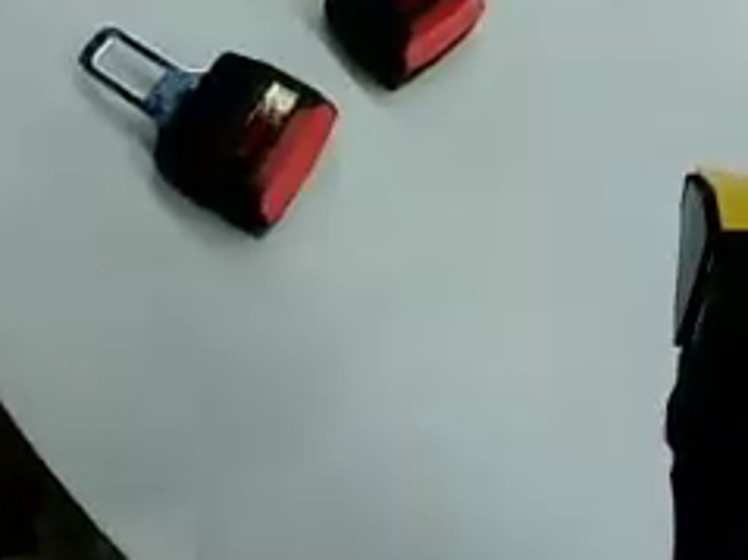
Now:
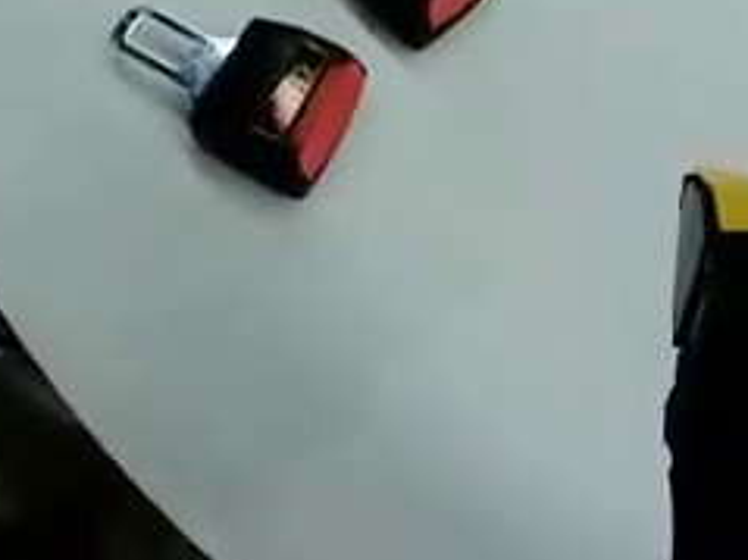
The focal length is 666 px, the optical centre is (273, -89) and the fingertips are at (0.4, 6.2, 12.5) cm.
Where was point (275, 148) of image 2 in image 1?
[238, 186]
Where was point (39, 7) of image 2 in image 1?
[9, 19]
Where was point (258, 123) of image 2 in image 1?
[222, 160]
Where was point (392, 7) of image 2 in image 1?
[368, 47]
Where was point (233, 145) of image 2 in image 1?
[195, 179]
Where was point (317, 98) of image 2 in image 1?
[284, 138]
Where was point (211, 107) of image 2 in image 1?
[175, 140]
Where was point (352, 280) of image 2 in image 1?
[313, 317]
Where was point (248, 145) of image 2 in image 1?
[211, 181]
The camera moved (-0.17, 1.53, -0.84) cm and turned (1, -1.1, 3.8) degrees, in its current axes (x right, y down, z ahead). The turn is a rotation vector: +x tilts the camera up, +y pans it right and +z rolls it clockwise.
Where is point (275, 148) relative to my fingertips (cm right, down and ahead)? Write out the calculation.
Same point in image 1: (238, 186)
Lens distortion: too large to triangulate
Depth ≈ 21.3 cm
Right of the camera ≈ 0.1 cm
Down from the camera ≈ 7.9 cm
Offset = (right, down, depth) - fingertips = (0.1, 7.9, 21.3) - (0.4, 6.2, 12.5) = (-0.3, 1.7, 8.8) cm
Is that point where the fingertips would close? no
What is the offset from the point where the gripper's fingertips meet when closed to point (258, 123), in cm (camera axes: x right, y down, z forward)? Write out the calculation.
Same point in image 1: (222, 160)
Lens distortion: too large to triangulate
Depth ≈ 21.6 cm
Right of the camera ≈ -0.5 cm
Down from the camera ≈ 7.1 cm
Offset = (right, down, depth) - fingertips = (-0.5, 7.1, 21.6) - (0.4, 6.2, 12.5) = (-0.9, 0.9, 9.1) cm
Is that point where the fingertips would close? no
